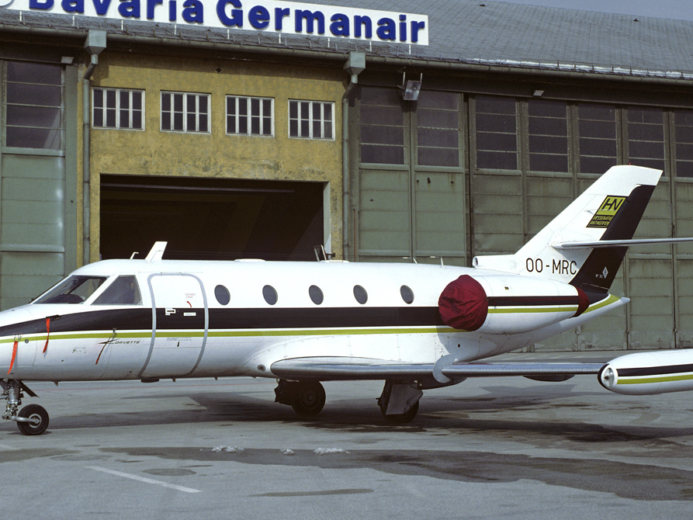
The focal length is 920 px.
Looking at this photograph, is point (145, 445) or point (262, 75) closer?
point (145, 445)

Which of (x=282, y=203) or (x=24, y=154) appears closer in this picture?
(x=24, y=154)

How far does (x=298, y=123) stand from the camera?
114 ft

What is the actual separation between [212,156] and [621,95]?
17.4 m

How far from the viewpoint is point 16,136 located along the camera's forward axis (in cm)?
3224

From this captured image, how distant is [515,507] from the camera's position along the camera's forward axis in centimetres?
832

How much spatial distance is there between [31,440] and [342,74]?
956 inches

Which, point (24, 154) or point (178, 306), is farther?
point (24, 154)

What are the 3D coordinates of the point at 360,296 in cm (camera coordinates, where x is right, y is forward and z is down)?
(25, 1670, 65)

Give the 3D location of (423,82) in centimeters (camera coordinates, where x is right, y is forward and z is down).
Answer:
(302, 3613, -696)

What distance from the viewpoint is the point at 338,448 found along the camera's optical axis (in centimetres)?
1254

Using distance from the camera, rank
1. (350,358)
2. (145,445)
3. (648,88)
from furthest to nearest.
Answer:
(648,88) > (350,358) > (145,445)

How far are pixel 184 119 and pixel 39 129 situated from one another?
5.03 m

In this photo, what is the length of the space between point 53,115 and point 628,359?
25.2 metres

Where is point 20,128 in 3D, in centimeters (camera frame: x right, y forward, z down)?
(-1137, 3233, -459)

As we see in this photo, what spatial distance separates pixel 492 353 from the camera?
18293 mm

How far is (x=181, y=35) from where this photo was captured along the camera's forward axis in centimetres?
3356

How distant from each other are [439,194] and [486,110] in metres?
4.01

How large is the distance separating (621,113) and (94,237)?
864 inches

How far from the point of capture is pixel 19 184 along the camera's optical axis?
32.1 meters

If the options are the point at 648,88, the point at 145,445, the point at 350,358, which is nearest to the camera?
the point at 145,445

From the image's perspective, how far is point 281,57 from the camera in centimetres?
3431

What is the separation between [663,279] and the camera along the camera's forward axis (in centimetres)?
3906
